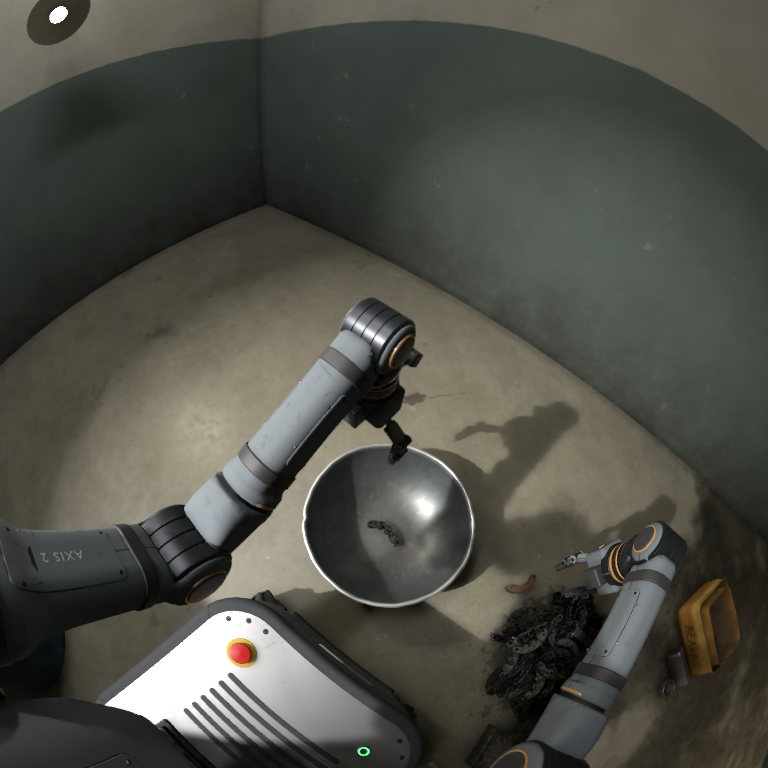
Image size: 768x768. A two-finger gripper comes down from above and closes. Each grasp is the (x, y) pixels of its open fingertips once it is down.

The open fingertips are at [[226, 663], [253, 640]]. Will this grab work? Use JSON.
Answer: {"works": true}

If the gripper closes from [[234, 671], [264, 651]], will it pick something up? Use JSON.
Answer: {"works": false, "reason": "slips"}

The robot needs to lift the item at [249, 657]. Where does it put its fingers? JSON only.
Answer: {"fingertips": [[231, 636], [250, 670]]}

